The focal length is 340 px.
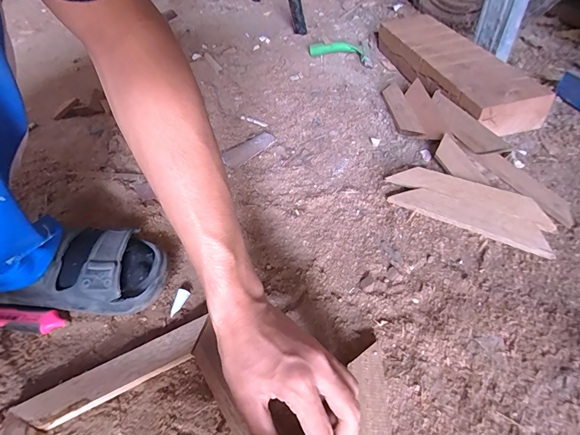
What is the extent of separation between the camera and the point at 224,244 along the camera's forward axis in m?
0.281

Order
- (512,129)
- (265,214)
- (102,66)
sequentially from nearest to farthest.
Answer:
(102,66), (265,214), (512,129)

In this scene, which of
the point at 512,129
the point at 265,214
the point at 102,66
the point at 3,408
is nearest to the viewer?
the point at 102,66

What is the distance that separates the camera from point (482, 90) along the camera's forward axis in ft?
1.933

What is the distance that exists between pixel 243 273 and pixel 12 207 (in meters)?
0.195

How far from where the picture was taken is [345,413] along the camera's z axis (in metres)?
0.261

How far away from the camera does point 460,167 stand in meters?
0.502

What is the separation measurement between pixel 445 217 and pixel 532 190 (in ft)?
0.464

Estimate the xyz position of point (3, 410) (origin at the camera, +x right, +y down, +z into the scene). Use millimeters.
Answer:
(-292, 197, 344)

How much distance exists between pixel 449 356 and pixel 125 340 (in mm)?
354

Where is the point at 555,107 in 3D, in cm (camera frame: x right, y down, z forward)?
(51.0, -21.0, 64.5)

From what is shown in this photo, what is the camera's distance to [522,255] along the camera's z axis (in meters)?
0.407

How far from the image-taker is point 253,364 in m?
0.262

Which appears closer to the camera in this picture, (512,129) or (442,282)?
(442,282)

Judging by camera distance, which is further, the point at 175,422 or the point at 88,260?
the point at 88,260

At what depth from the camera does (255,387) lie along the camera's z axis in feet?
0.848

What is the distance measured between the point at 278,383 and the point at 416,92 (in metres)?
0.629

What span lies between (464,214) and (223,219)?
328 millimetres

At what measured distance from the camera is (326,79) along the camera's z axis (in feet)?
2.668

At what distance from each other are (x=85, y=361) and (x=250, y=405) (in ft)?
0.718

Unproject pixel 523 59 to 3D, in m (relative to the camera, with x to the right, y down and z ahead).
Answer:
(0.566, -0.382, 0.814)

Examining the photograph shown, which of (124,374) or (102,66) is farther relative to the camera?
(124,374)

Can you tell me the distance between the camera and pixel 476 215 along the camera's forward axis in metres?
0.436
